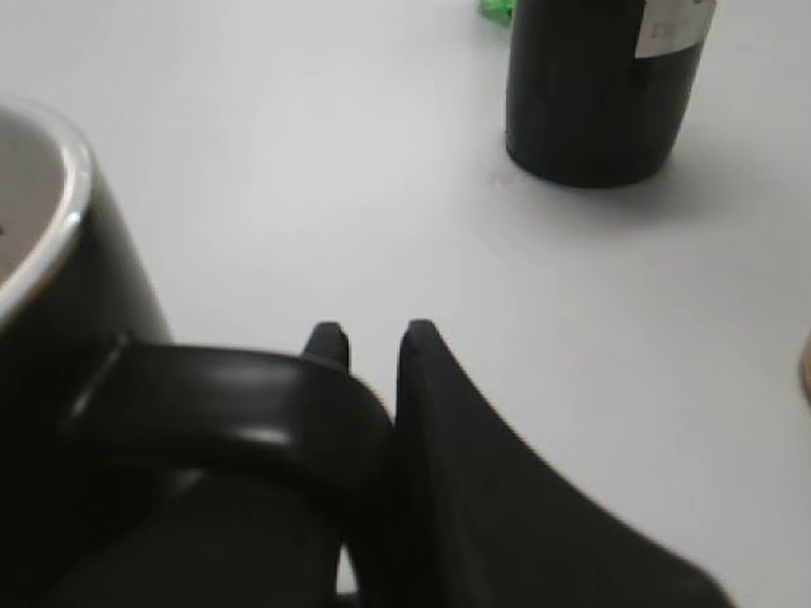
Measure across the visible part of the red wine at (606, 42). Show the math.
Real size ~ 5.6 cm
Edges: (512, 35), (701, 50)
Apparent size = sqrt((701 - 512)**2 + (50 - 35)**2) = 190 px
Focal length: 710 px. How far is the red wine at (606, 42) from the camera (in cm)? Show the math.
Distance from the camera = focal length * real size / apparent size = 710 * 5.6 / 190 = 20.9 cm
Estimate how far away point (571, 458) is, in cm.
15.5
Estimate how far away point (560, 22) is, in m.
0.210
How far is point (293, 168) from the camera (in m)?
0.252
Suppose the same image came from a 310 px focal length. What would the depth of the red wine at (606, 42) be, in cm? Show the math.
Distance from the camera = focal length * real size / apparent size = 310 * 5.6 / 190 = 9.1 cm
